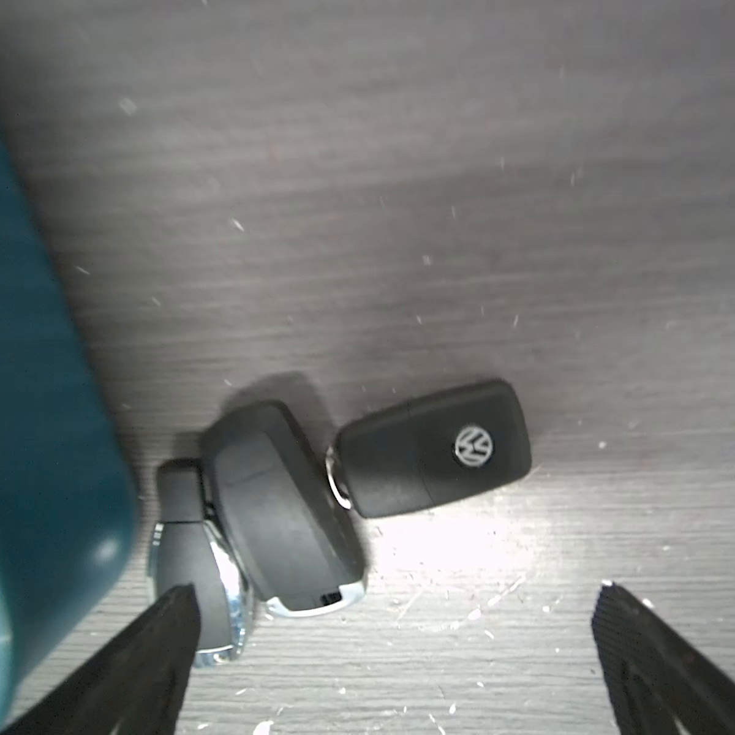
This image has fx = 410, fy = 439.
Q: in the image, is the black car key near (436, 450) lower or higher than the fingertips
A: higher
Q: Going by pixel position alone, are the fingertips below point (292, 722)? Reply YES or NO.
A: NO
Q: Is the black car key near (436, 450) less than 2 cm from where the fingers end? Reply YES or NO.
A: NO
